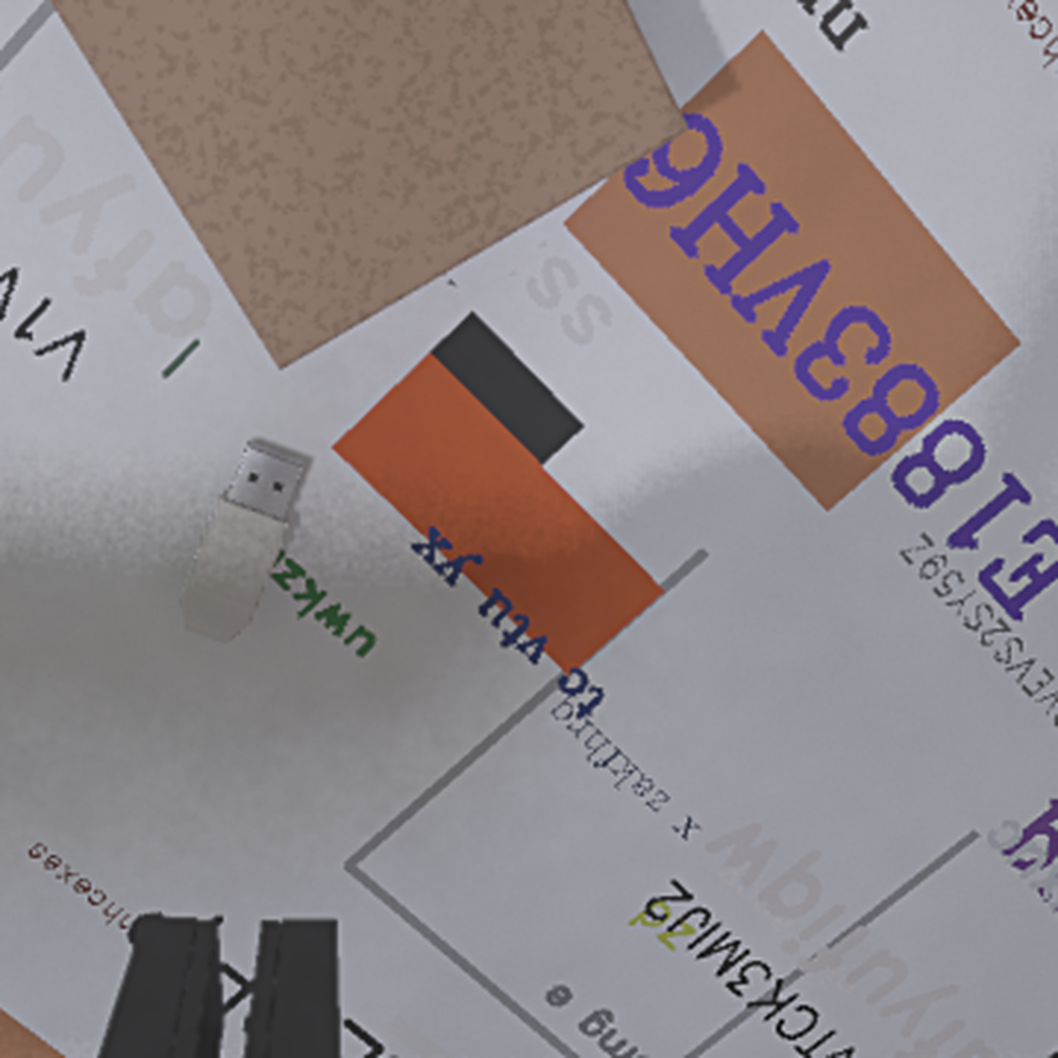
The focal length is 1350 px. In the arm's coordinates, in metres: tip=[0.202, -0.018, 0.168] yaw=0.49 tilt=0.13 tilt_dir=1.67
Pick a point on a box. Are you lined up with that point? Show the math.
Box: at (368, 133)
Spot straight below the gripper: (278, 587)
Gap right in the image ≈ 0.018 m
Gap up in the image ≈ 0.093 m
Image right, in the arm's axes = (cos(yaw), sin(yaw)) = (cos(0.49), sin(0.49)) = (0.882, 0.471)
Image up, in the arm's axes = (-sin(yaw), cos(yaw)) = (-0.471, 0.882)
Move = gap right · image right + gap up · image up = 0.018 · (0.882, 0.471) + 0.093 · (-0.471, 0.882) = (-0.028, 0.091) m
Goal = tip + move = (0.202, -0.018) + (-0.028, 0.091) = (0.174, 0.073) m
Length of the move = √((-0.028)² + 0.091²) = 0.095 m
Lined up (within 0.02 m)? 0.095 ≥ 0.02, so no
